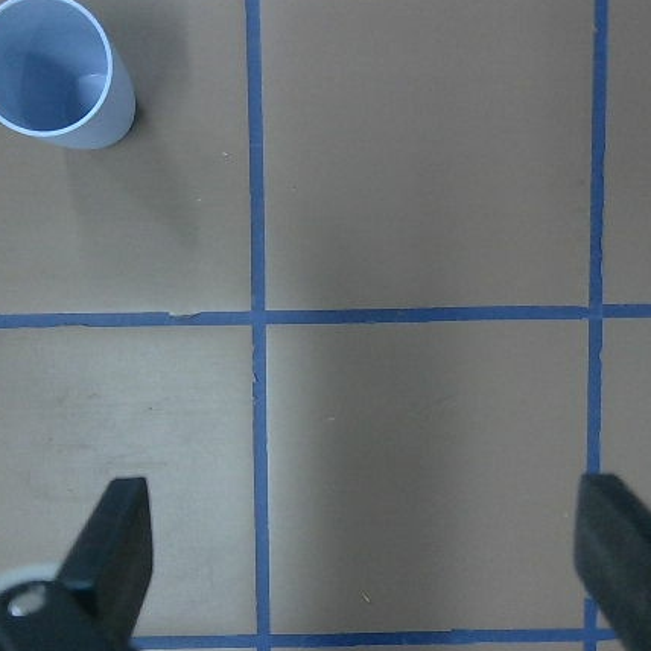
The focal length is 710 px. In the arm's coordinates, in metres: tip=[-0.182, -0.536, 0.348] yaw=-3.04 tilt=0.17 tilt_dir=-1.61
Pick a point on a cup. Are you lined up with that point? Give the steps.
Cup: at (52, 87)
Going straight down, the gripper lands at: (327, 355)
Offset right in the picture ~ -0.183 m
Offset up in the picture ~ 0.186 m
Picture right, in the arm's axes = (cos(yaw), sin(yaw)) = (cos(-3.04), sin(-3.04)) = (-0.995, -0.101)
Picture up, in the arm's axes = (-sin(yaw), cos(yaw)) = (0.101, -0.995)
Move = offset right * picture right + offset up * picture up = -0.183 * (-0.995, -0.101) + 0.186 * (0.101, -0.995) = (0.201, -0.167) m
Goal = tip + move = (-0.182, -0.536) + (0.201, -0.167) = (0.019, -0.703) m
Length of the move = sqrt(0.201**2 + (-0.167)**2) = 0.261 m
Lined up (within 0.02 m)? 0.261 >= 0.02, so no
